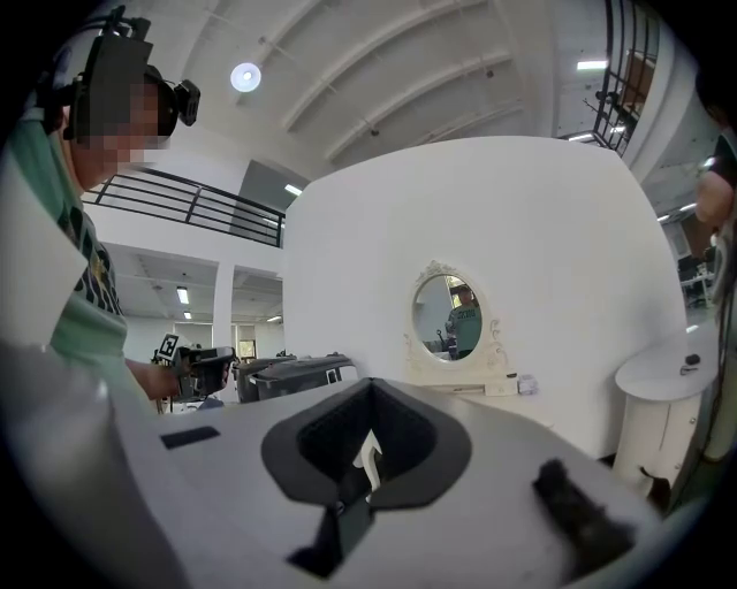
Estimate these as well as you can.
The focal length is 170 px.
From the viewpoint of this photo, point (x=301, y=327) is 211 centimeters away.
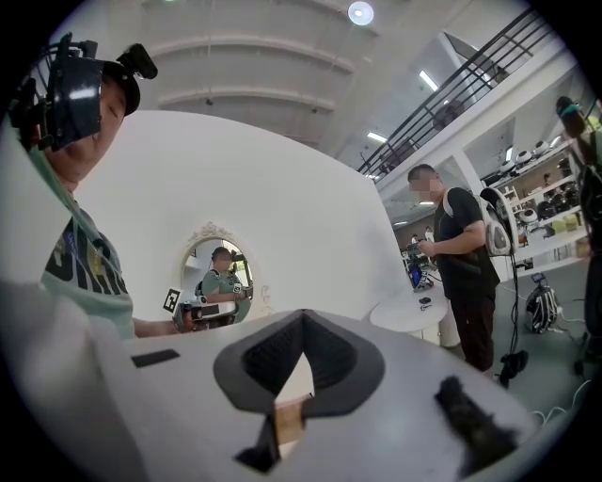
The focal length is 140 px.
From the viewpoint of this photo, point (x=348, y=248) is 117 centimeters away.
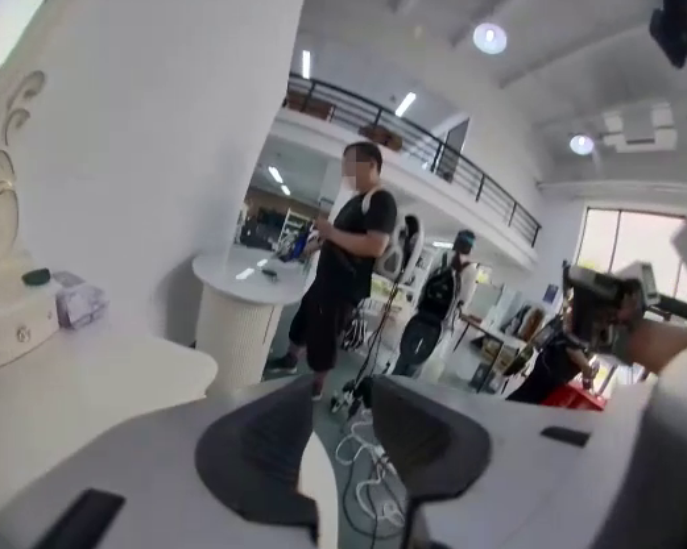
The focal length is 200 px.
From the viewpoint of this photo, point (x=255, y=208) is 769 centimeters away.
